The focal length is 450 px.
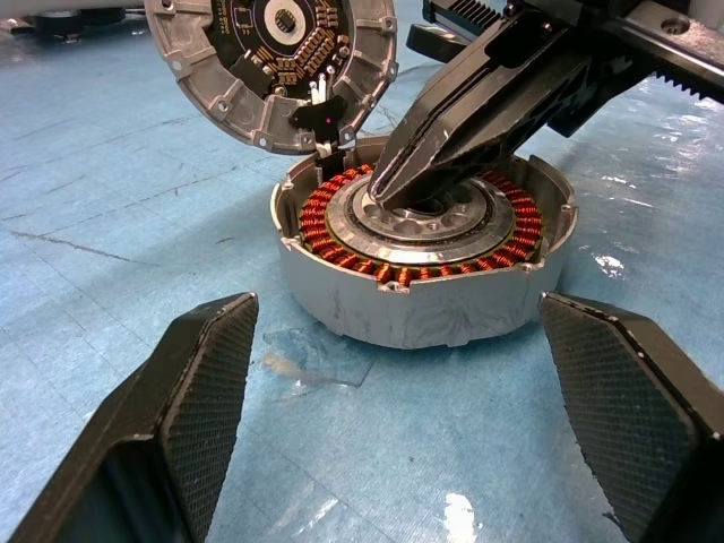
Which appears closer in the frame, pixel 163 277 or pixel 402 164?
pixel 402 164

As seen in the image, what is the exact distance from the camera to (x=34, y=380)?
0.126 meters

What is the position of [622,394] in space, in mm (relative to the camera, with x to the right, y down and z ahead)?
(44, 19, 72)

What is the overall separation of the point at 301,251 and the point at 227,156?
0.486ft

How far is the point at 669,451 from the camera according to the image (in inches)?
2.44

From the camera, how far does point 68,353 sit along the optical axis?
5.28 inches

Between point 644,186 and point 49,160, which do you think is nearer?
point 644,186

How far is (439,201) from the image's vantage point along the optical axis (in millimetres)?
140

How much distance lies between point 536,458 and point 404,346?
4.2 centimetres

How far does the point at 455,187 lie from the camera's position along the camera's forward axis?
0.476 ft

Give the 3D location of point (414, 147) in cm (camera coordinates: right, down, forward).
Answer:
(1.6, -3.8, 13.0)

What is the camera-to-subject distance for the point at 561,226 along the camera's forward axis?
0.127 meters

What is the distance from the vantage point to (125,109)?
12.13 inches

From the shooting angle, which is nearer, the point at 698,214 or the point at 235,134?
the point at 235,134

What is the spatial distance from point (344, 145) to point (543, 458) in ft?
0.420

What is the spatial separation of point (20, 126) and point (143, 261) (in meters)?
0.205

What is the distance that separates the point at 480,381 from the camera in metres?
0.122

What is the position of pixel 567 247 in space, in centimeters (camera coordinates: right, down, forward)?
(5.6, -0.8, 11.9)

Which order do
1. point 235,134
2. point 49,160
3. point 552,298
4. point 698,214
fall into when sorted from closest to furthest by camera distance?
point 552,298 < point 235,134 < point 698,214 < point 49,160

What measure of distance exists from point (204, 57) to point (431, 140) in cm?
7.8

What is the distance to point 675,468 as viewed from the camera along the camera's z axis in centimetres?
6.1

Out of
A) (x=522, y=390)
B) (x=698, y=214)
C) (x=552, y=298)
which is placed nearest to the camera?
(x=552, y=298)

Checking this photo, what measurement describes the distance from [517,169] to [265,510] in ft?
0.433
